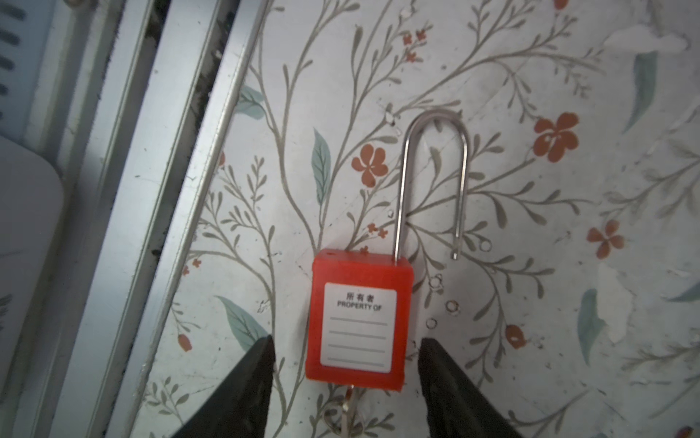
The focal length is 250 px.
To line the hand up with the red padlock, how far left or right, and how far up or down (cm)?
0.7 cm to the right and 2.3 cm up
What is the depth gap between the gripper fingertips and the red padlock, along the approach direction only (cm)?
0.9 cm
